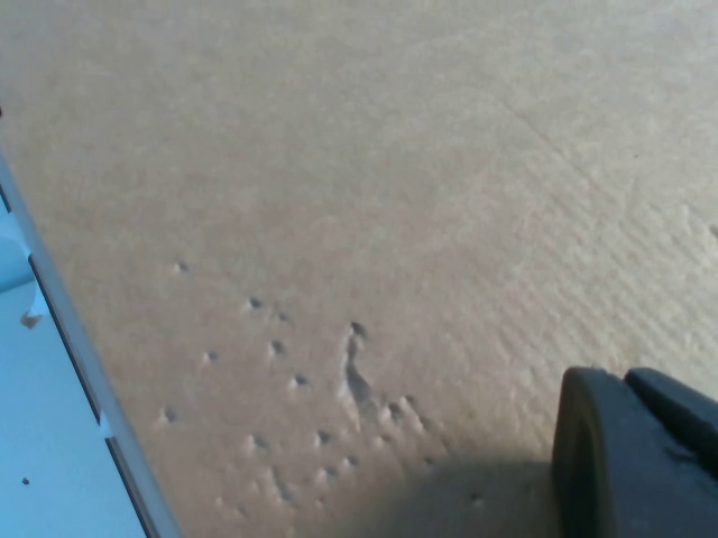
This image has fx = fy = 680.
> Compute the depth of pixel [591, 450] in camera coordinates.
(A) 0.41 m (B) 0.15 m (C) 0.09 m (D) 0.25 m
(C) 0.09 m
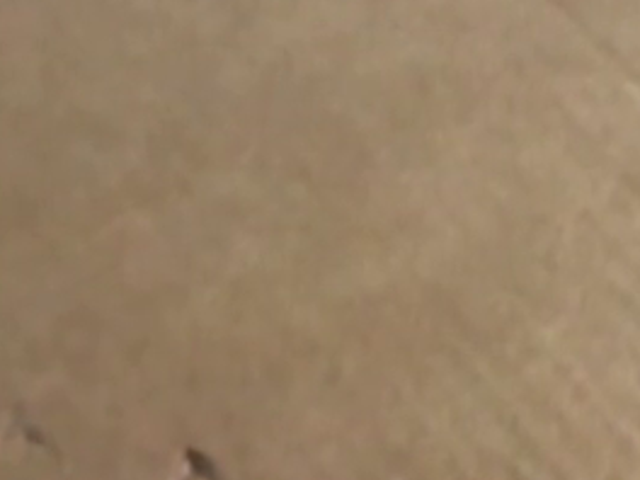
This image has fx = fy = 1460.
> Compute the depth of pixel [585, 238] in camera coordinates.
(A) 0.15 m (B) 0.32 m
(A) 0.15 m
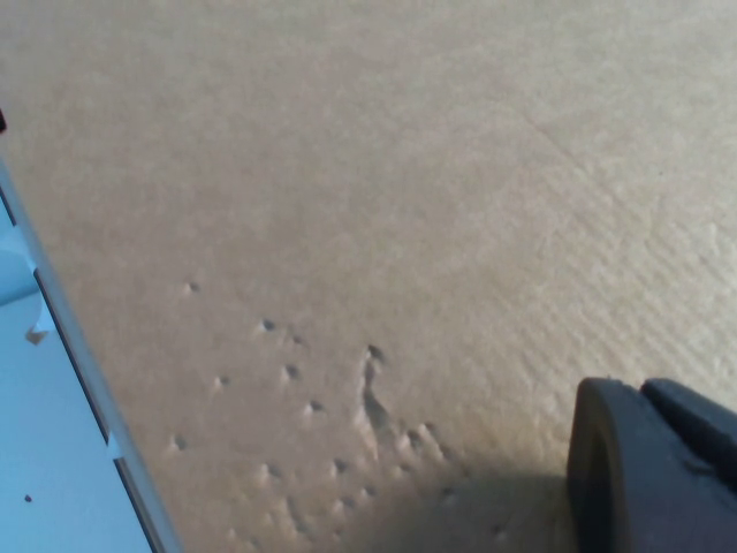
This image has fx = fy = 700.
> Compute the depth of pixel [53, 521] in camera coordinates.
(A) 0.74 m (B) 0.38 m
(B) 0.38 m
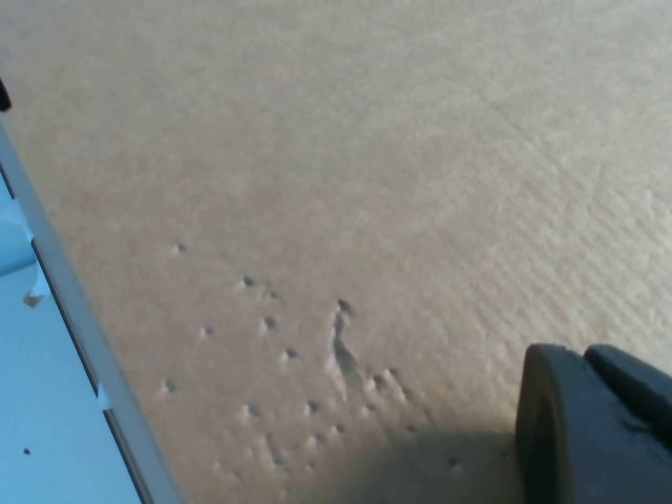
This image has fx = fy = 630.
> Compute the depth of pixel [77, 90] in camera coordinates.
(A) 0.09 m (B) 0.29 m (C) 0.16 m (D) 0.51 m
(C) 0.16 m
